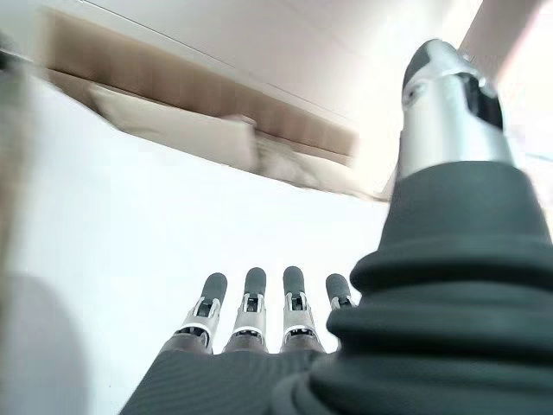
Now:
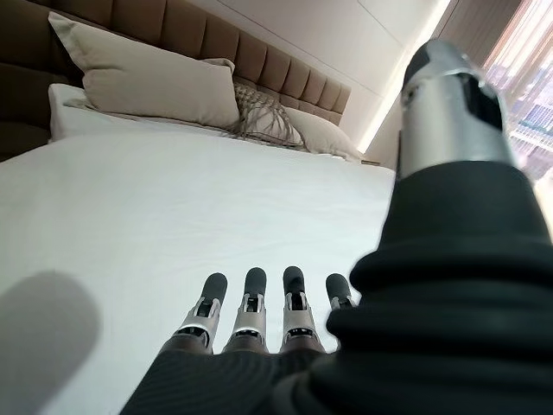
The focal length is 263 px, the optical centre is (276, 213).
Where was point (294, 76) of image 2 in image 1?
[306, 126]
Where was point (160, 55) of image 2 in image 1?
[188, 117]
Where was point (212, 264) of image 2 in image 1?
hidden
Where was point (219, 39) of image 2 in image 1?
[239, 100]
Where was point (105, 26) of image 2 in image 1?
[140, 95]
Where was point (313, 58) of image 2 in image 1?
[321, 109]
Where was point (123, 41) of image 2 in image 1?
[157, 106]
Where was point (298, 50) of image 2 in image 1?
[308, 104]
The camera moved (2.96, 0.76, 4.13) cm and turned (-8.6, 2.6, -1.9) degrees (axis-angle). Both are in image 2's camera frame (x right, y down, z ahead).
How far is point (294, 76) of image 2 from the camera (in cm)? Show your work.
In image 1: (306, 126)
Lens distortion: small
With the camera's turn undone = (306, 126) rotated by (8.6, -2.6, 1.9) degrees = (299, 81)
Shift in x = 299 - 294 = 5 px, too small to triangulate
Estimated depth: about 162.5 cm
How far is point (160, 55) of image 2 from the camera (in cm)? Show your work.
In image 1: (188, 117)
Lens distortion: small
With the camera's turn undone = (188, 117) rotated by (8.6, -2.6, 1.9) degrees = (172, 64)
Shift in x = 172 - 160 = 12 px
Pixels from centre = 172 - 276 = -104 px
Depth = (focal length * move right - pixels from centre * move ahead) / shift = (263 * 2.96 - (-104) * 4.13) / 12 = (778.48 - (-429.52)) / 12 = 1208 / 12 = 100.7 cm
